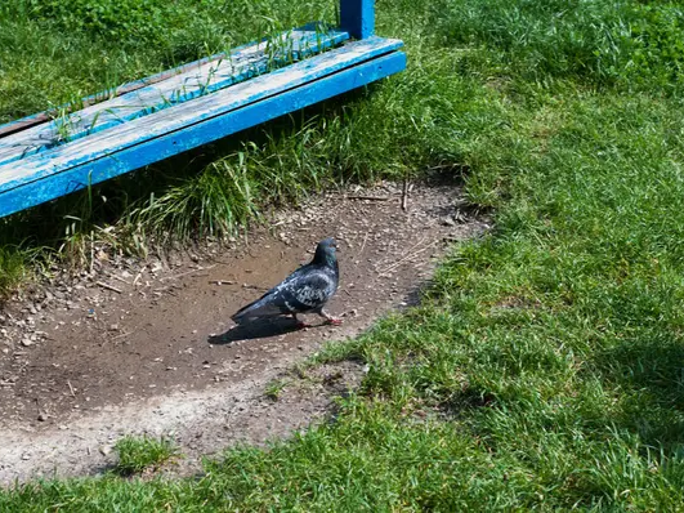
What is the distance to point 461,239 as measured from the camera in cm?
583

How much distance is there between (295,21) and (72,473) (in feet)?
13.6

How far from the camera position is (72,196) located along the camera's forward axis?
572 cm

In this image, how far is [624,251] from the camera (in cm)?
543

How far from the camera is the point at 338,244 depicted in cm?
598

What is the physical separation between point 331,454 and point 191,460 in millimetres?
577

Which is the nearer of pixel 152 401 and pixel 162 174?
pixel 152 401

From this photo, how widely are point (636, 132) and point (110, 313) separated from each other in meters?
3.29

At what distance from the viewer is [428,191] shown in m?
6.36

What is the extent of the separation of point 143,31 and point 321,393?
13.1 ft

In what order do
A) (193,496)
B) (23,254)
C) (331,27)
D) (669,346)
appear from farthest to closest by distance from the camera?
(331,27) → (23,254) → (669,346) → (193,496)

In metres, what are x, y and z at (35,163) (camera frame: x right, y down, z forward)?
(-1.46, -0.44, 5.24)

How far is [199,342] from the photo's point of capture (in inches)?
206

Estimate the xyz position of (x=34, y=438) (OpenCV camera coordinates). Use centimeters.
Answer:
(-128, 76, 457)

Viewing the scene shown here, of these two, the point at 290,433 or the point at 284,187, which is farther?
the point at 284,187

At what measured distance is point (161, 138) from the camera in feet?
18.0

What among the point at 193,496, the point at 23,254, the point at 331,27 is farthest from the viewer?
the point at 331,27

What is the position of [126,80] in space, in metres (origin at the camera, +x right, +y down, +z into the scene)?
(-1.39, -1.14, 7.14)

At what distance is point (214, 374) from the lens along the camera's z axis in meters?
4.94

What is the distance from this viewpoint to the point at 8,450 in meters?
4.49

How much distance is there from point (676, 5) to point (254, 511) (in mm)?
5463

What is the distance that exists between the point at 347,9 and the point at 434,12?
1631 mm
